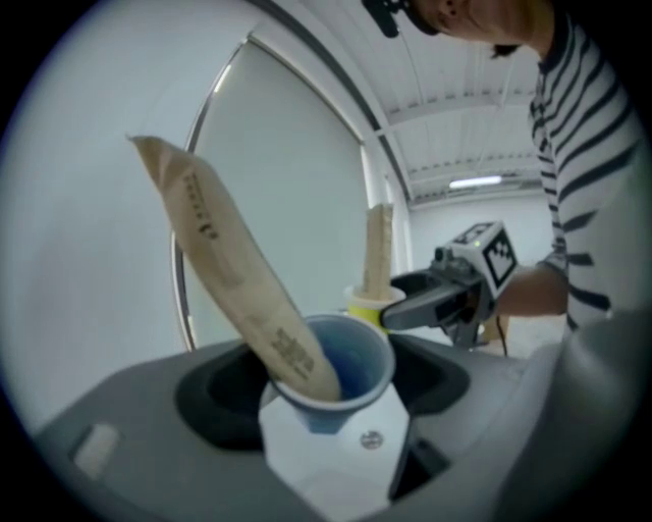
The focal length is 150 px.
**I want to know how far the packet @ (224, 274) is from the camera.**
about 2.0in

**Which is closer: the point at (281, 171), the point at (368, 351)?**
the point at (368, 351)

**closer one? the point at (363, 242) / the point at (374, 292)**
the point at (374, 292)

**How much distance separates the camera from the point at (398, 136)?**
about 67.8in

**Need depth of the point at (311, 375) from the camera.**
about 2.7in

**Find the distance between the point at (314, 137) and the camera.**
about 32.1in

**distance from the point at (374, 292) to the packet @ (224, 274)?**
about 6.5in

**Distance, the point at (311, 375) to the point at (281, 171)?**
about 28.1in

